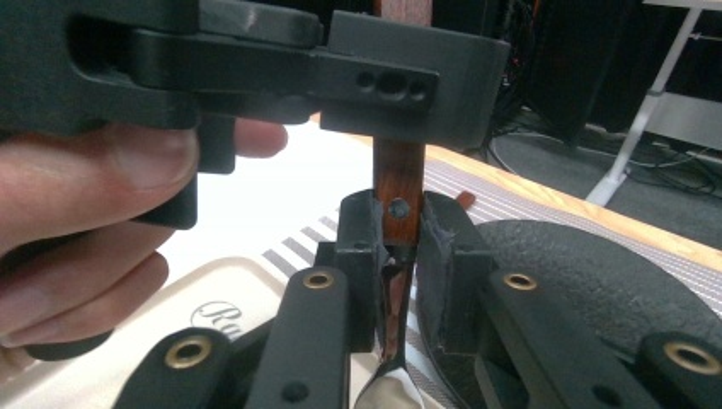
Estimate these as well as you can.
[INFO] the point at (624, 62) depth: 163.3 cm
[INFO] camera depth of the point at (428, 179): 43.8 cm
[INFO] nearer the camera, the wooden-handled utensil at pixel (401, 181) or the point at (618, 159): the wooden-handled utensil at pixel (401, 181)
